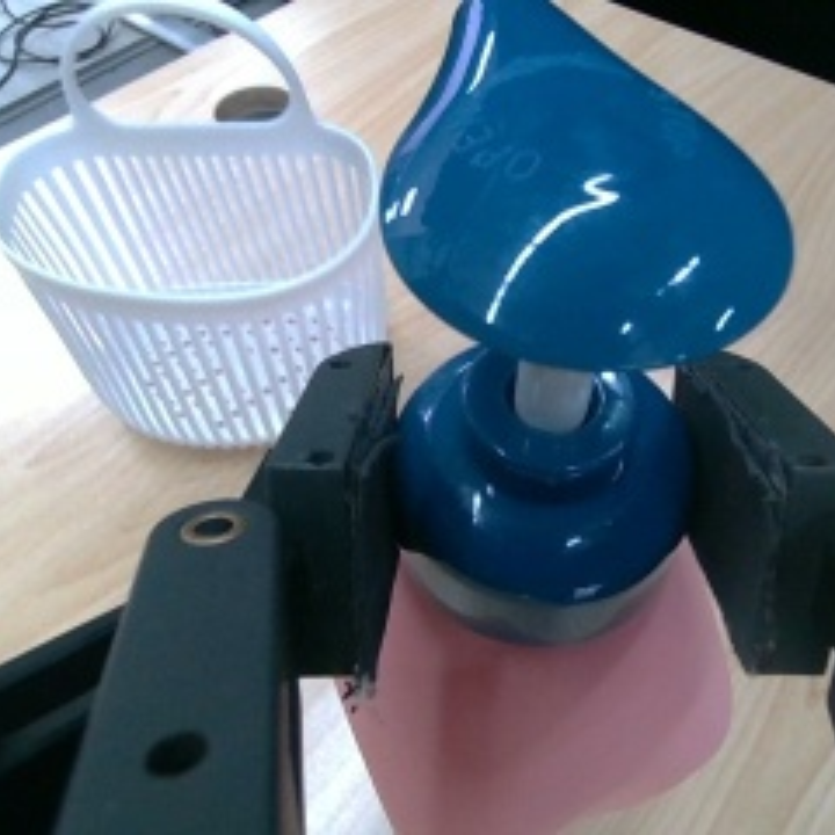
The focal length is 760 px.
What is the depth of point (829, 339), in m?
0.35
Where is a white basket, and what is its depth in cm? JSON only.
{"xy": [186, 231], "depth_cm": 32.5}
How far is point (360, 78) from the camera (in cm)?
47.5
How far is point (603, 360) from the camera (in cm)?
6.7
